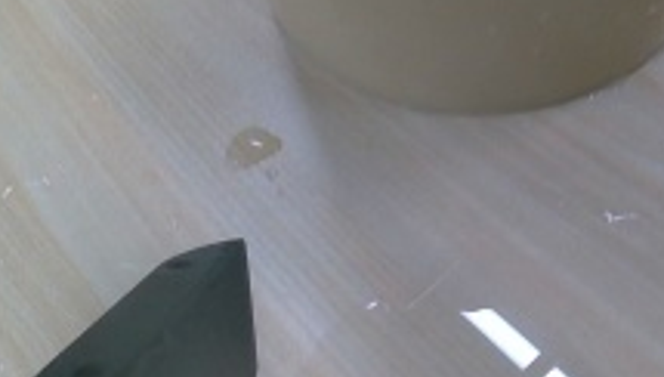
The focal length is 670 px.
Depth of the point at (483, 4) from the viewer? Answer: 14.5 cm
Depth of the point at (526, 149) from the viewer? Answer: 16.6 cm
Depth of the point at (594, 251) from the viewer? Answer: 14.8 cm
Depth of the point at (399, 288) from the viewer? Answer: 15.3 cm
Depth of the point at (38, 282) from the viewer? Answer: 17.4 cm
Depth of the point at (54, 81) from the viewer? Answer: 21.0 cm
